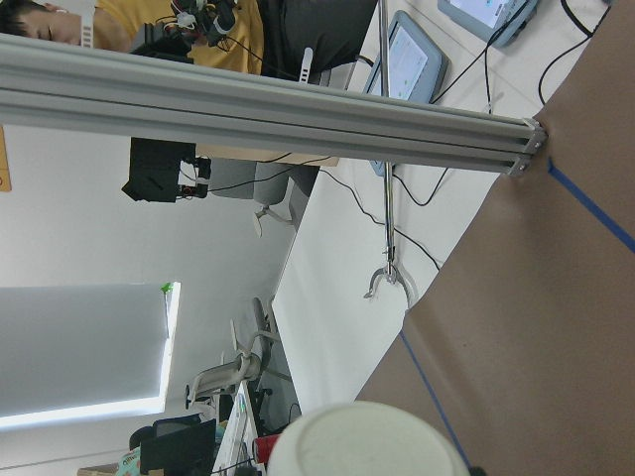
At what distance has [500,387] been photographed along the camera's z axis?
2.024 ft

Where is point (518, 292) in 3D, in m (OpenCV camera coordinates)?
(0.257, 0.072, 0.590)

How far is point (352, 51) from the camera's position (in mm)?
1343

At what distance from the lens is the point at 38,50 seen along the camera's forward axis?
334mm

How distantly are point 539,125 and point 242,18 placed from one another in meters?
1.15

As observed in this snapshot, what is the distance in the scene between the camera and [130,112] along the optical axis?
0.38 m

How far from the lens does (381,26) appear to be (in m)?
0.94

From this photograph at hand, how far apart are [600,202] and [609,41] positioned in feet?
0.56

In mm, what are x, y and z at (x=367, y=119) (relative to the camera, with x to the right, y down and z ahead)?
(49, -116, 456)

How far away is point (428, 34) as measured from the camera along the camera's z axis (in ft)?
3.06

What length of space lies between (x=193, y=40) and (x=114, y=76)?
746 mm

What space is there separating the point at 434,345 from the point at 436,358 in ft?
0.07

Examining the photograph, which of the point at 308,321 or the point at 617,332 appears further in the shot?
the point at 308,321

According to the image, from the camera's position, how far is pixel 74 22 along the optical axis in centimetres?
138.8

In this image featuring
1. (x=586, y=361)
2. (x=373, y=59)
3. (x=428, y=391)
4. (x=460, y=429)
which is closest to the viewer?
(x=586, y=361)

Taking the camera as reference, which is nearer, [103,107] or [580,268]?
[103,107]

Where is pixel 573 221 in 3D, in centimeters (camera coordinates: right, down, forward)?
(28.9, -1.7, 52.0)

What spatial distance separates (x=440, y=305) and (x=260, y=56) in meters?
1.09

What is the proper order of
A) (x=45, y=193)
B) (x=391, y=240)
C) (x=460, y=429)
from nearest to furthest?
(x=460, y=429)
(x=391, y=240)
(x=45, y=193)

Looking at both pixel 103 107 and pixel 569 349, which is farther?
pixel 569 349

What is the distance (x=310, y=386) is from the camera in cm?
144.7

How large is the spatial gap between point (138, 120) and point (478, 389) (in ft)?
1.84

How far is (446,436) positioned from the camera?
71.7 cm
